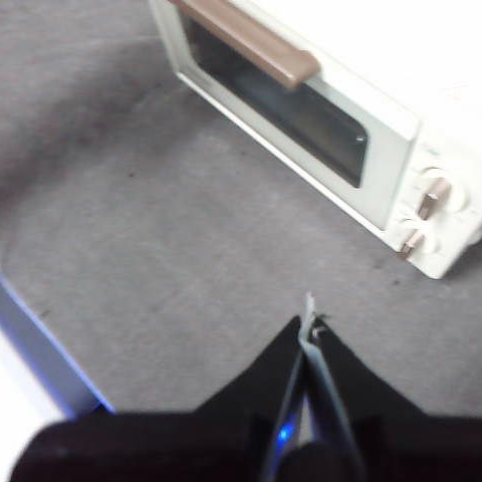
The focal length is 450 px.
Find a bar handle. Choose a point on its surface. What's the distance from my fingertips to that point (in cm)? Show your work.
Where the fingertips would meet: at (307, 326), depth ≈ 13.4 cm
Bar handle: at (276, 57), depth ≈ 29.7 cm
Ahead = object depth - fingertip depth = 29.7 - 13.4 = 16.3 cm
Right of the fingertips ≈ -2.1 cm
Down from the fingertips ≈ -14.5 cm
Straight-line distance = √(ahead² + right² + down²) = √(16.3² + (-2.1)² + (-14.5)²) = 21.9 cm
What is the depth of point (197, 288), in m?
0.431
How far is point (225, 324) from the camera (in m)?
0.417
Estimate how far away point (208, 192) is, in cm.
47.6
